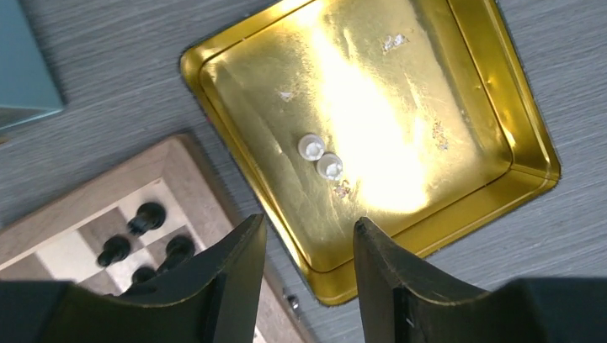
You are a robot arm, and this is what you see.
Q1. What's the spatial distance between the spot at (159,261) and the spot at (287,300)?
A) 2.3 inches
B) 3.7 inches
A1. B

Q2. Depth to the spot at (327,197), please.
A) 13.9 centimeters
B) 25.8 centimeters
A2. B

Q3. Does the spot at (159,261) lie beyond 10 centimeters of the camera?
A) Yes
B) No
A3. A

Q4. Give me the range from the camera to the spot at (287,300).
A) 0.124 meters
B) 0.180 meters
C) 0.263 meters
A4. C

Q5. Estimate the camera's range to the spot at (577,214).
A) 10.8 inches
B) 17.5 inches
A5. A

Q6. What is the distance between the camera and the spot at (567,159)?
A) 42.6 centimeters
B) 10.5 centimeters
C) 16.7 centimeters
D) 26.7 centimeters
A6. D

